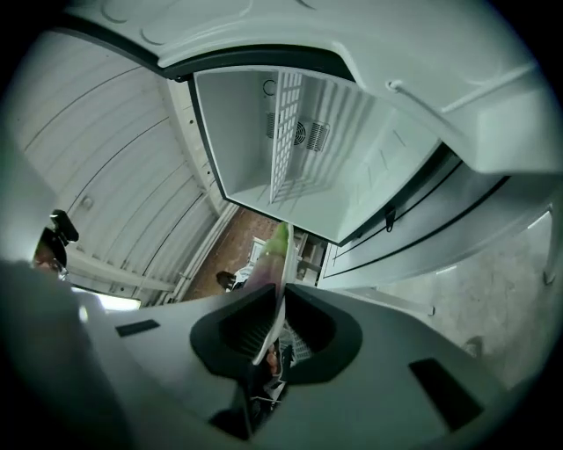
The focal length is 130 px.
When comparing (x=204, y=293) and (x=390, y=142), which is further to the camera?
(x=204, y=293)

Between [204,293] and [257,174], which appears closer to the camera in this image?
[257,174]

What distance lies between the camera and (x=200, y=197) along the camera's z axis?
2444mm

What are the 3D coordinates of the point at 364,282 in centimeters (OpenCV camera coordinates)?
(20.9, 14.9, 27.9)

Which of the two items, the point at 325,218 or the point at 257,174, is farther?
the point at 257,174

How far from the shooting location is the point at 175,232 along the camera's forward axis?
2037 mm

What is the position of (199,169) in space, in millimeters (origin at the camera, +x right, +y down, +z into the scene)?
(-1334, -885, 1936)

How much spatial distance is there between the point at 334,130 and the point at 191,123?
2240mm

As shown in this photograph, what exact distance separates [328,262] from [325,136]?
0.494 metres

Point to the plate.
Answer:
(289, 264)

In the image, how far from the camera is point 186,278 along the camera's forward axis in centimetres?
228.2

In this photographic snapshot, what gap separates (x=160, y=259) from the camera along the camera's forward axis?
1886 mm

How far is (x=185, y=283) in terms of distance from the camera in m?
2.239

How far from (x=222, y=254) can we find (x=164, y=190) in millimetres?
1844

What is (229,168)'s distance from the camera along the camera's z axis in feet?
1.254

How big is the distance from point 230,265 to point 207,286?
0.677 metres

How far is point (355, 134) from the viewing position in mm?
309

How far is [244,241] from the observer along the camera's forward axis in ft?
10.266
